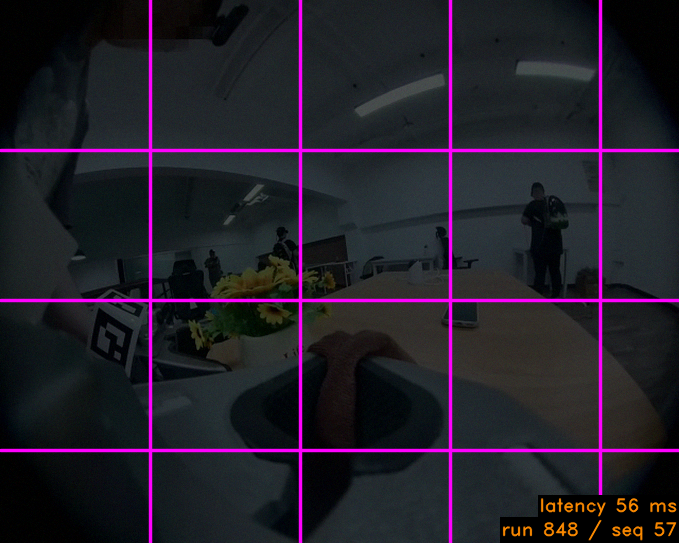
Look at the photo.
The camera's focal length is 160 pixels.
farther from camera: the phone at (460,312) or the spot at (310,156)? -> spot at (310,156)
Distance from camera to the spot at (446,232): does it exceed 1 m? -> yes
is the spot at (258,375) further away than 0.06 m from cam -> yes
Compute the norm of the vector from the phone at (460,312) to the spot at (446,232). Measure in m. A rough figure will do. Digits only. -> 2.3
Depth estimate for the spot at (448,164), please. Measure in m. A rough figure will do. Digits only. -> 2.2
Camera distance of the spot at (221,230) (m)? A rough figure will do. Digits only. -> 5.0
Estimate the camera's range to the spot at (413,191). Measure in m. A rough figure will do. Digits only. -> 2.7
